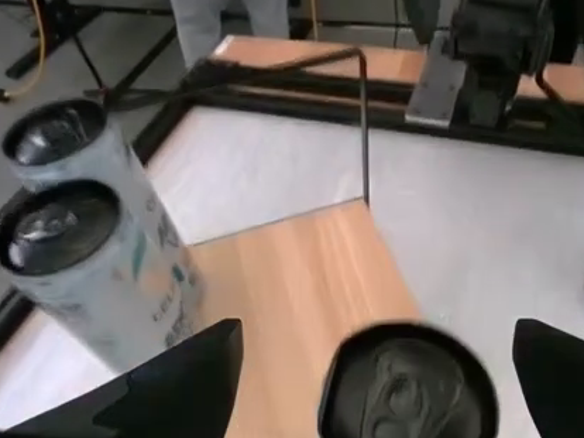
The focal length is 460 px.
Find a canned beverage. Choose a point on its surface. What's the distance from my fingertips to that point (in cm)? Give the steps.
Where the fingertips would meet: at (375, 337), depth ≈ 11.0 cm
Canned beverage: at (408, 407), depth ≈ 13.2 cm
Forward = object depth - fingertip depth = 13.2 - 11.0 = 2.2 cm
Right of the fingertips ≈ 1.2 cm
Down from the fingertips ≈ 2.5 cm
Distance = √(forward² + right² + down²) = √(2.2² + 1.2² + 2.5²) = 3.5 cm
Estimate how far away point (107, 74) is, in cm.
228.9
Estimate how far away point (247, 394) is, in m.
0.30
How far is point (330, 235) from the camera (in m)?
0.38
